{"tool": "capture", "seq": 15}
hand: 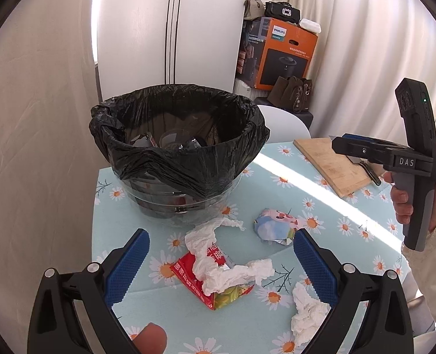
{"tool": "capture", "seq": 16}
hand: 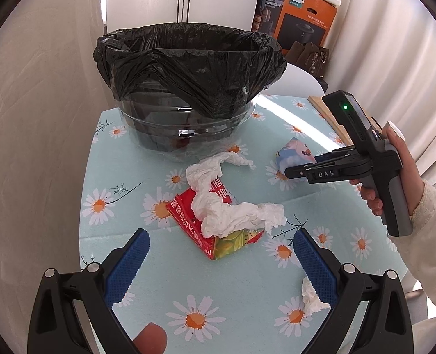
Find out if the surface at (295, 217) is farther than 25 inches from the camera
no
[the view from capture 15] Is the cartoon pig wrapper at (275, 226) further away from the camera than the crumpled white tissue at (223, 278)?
yes
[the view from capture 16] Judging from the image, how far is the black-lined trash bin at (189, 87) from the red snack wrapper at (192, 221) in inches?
~5.8 inches
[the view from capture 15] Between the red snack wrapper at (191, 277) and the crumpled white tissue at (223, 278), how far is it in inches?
~2.0 inches
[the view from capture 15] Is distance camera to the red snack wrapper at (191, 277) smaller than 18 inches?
yes
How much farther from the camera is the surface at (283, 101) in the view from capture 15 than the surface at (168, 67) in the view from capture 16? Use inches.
34.8 inches
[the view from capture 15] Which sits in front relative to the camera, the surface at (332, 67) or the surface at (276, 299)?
the surface at (276, 299)
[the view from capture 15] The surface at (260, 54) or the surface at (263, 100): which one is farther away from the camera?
the surface at (263, 100)
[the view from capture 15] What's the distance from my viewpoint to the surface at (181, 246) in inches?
~11.3 inches
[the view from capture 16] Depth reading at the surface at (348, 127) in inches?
~6.2 inches
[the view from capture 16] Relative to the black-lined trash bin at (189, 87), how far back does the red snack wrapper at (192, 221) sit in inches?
~2.0 inches
